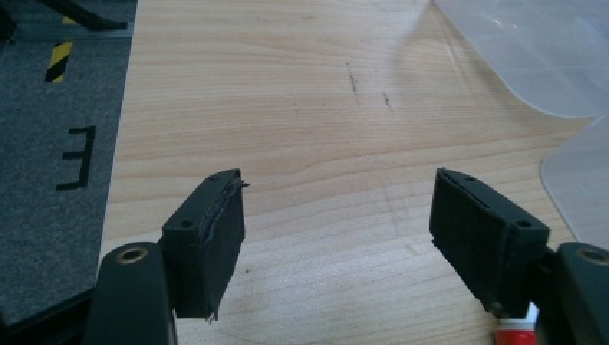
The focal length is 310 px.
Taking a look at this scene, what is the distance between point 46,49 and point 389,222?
1287mm

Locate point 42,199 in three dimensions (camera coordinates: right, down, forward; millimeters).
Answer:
(-645, 65, 760)

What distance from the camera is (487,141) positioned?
0.205m

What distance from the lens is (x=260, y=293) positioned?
0.145 meters

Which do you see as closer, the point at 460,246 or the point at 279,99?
the point at 460,246

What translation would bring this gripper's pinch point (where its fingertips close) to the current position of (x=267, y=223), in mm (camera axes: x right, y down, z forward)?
(-29, 25, 51)

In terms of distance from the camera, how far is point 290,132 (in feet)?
0.637

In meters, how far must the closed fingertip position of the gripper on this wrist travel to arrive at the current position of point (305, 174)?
0.069

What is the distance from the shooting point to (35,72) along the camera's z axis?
0.952 meters

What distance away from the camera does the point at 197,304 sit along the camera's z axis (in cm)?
7.1

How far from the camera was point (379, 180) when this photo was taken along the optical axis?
7.19 inches

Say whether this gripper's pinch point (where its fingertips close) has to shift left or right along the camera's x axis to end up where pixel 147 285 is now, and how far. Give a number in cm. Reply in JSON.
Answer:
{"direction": "left", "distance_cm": 3.8}

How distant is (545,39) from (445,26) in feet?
0.289

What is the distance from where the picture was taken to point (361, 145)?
0.194m

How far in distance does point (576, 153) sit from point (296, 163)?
190mm

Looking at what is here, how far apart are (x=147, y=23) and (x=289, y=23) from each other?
0.108 meters

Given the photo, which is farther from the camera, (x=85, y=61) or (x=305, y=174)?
(x=85, y=61)

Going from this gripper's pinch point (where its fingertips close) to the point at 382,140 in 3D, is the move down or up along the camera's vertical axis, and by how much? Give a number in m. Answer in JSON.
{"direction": "up", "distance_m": 0.023}

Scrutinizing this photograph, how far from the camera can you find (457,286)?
6.09 inches

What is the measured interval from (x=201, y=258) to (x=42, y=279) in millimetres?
840

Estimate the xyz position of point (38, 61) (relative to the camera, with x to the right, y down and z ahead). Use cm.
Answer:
(-84.0, -35.2, 97.5)

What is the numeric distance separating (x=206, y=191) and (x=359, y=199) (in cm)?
10.8

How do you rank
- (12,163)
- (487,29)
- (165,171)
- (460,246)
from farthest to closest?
(12,163)
(487,29)
(165,171)
(460,246)

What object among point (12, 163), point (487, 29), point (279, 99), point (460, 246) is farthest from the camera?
point (12, 163)

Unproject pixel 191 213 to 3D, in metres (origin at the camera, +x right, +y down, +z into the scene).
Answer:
(-0.026, 0.010, 0.073)

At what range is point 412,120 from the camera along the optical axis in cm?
20.9

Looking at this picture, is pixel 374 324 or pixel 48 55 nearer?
pixel 374 324
